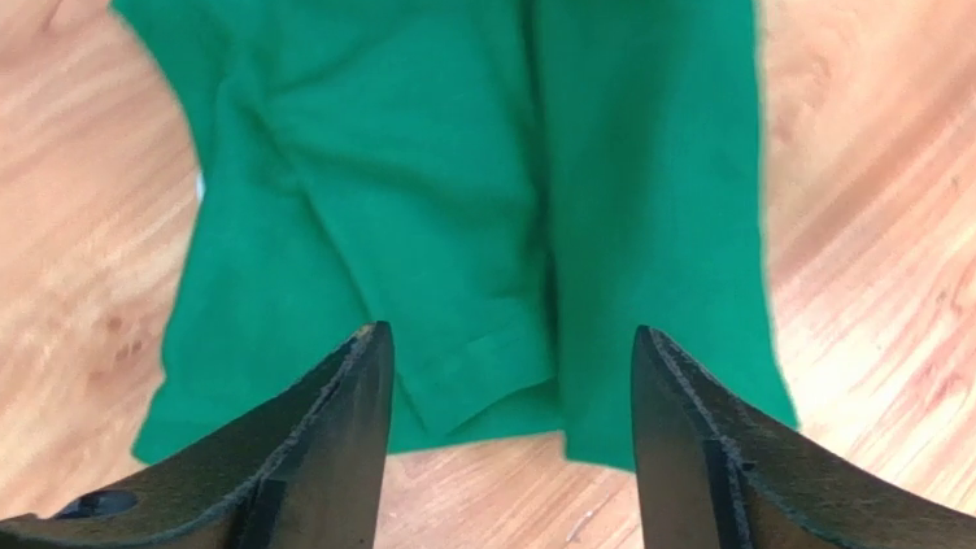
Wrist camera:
- Give the along-axis distance from the fingertip plane to the green cloth at (x=473, y=118). Measure in millimeters. Digits only.
= 138
- Is the green cloth at (x=473, y=118) located on the left relative to the gripper in this image? True or false?
= True.
